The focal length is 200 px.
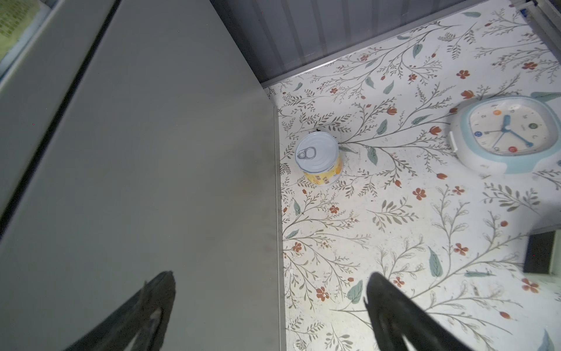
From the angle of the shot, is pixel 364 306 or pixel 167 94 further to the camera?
pixel 364 306

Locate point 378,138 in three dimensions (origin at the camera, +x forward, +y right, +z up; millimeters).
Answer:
(358, 198, 56)

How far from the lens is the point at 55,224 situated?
0.100 m

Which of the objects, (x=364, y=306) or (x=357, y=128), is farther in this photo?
(x=357, y=128)

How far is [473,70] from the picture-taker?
32.9 cm

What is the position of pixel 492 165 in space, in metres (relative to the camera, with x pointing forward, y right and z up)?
(0.252, 0.286, 0.007)

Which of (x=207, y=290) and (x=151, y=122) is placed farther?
(x=207, y=290)

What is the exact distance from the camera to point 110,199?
0.409 feet

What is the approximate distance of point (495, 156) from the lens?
0.249m

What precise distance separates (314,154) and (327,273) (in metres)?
0.183

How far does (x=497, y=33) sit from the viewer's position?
333mm

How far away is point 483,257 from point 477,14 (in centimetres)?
40.2

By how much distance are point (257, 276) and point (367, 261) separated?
0.552ft

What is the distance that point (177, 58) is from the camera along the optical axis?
203 millimetres

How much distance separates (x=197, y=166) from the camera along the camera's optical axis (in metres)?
0.203

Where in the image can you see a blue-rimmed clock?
[510,133]

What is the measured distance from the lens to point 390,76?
391 mm

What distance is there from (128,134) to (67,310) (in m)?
0.101
